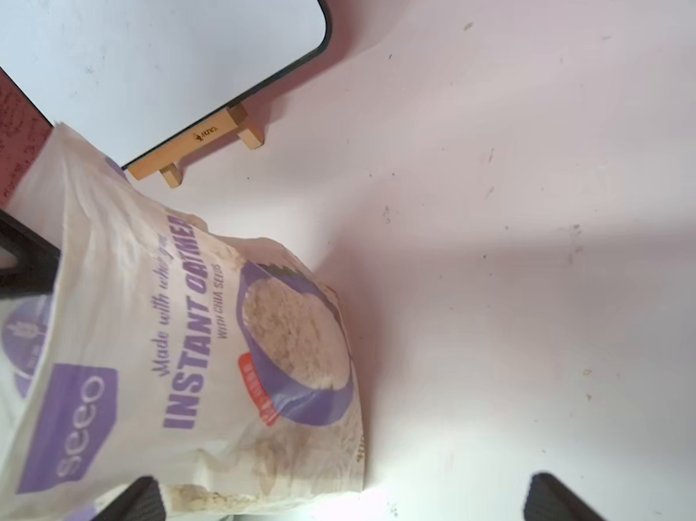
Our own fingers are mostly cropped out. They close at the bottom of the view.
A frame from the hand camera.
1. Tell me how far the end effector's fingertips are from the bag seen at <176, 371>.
Around 7.6 cm
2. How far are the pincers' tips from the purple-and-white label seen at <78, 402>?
Around 8.2 cm
